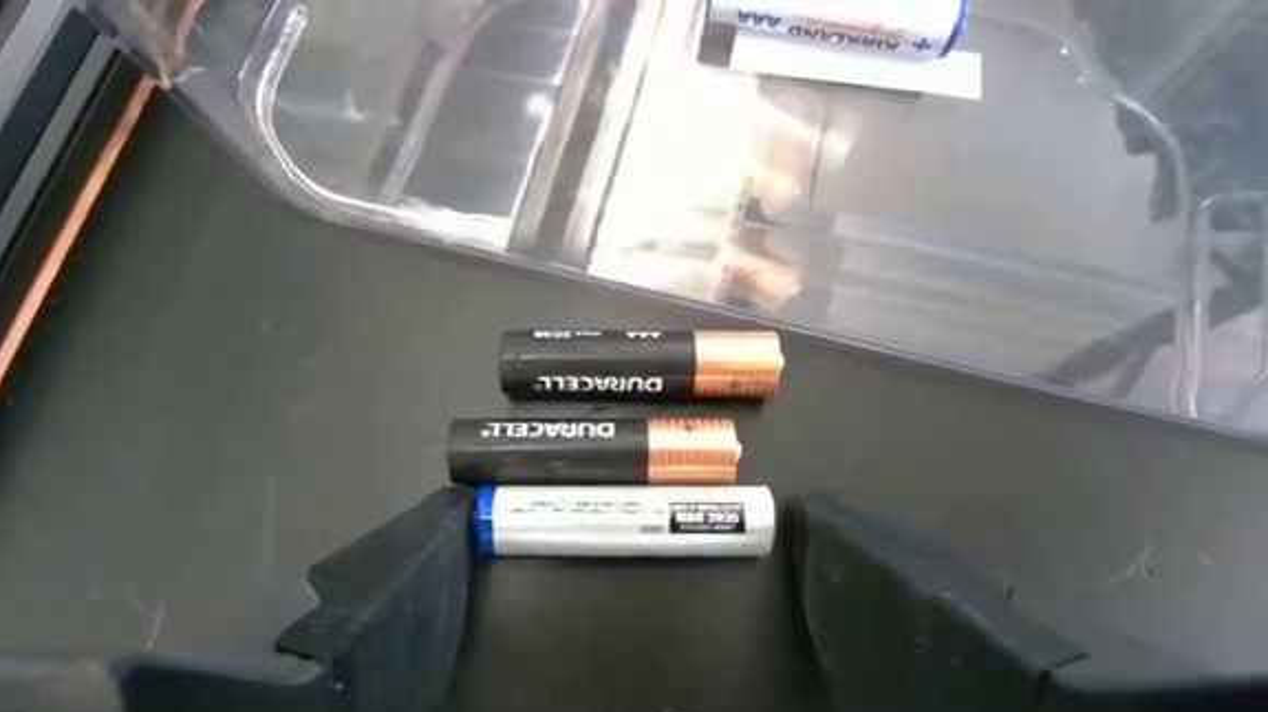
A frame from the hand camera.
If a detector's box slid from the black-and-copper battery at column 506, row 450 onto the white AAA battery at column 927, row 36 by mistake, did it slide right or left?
right
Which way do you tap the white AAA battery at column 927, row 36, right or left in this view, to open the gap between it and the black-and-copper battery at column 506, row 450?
right
